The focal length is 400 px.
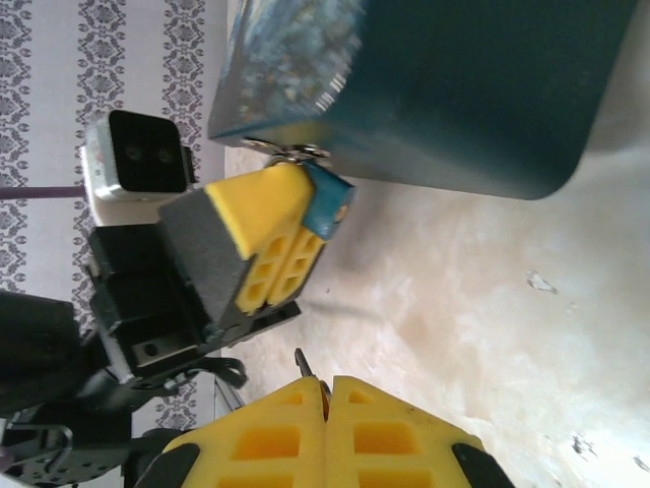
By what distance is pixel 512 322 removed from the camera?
15.2cm

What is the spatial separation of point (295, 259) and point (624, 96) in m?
0.128

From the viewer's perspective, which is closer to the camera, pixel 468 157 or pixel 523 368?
pixel 468 157

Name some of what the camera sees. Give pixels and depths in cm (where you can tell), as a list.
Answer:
- key (304, 364)
- padlock (332, 205): 15.5 cm

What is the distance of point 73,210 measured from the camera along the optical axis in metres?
0.659

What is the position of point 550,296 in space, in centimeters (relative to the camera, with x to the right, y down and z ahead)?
(7.8, 1.7, 13.7)

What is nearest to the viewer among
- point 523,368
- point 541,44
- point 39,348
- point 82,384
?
point 541,44

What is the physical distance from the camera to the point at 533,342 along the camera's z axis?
0.143m

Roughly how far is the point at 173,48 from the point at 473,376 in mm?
775

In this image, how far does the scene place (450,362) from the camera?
0.181 metres

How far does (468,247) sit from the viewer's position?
0.173m

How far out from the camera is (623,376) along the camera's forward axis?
116 millimetres

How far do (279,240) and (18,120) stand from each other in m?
0.688

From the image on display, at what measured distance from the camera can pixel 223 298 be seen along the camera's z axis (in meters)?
0.158

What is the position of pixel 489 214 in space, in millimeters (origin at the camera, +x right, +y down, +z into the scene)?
(67, -14, 163)

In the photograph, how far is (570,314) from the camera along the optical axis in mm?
131

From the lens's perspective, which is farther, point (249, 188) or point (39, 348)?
point (39, 348)

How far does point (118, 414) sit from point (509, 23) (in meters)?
0.279
